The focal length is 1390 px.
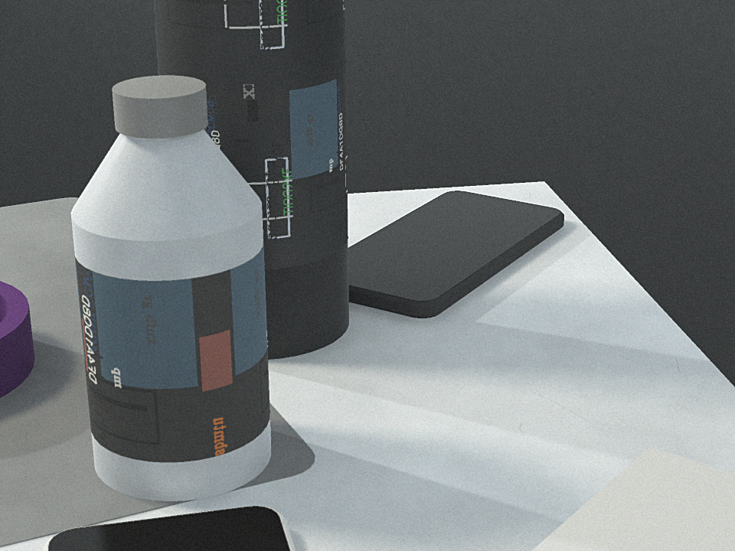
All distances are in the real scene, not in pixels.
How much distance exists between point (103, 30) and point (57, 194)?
1586mm

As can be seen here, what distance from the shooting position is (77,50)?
13.252 feet

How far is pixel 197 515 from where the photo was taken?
44.7 centimetres

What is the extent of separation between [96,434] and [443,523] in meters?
0.123

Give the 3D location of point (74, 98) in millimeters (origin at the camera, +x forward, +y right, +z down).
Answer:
(3540, -748, -453)

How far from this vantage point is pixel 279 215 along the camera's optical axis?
1.803 ft

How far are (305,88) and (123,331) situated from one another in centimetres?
13.7

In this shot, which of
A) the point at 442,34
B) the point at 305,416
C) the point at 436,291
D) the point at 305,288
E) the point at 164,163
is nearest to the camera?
the point at 164,163

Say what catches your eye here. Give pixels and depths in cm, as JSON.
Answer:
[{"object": "phone", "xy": [444, 251], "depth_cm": 66.4}]

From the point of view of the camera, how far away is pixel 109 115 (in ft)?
11.119

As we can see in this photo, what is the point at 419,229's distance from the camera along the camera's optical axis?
2.273ft

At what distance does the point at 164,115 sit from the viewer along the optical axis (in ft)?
1.432

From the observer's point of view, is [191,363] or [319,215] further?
[319,215]

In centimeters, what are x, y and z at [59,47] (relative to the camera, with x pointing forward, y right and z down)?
(408.8, -90.9, -67.4)

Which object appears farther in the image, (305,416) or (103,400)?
(305,416)

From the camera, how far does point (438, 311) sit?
61.1cm

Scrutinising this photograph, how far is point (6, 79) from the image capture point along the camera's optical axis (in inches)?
146.92

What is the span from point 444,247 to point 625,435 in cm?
18.3
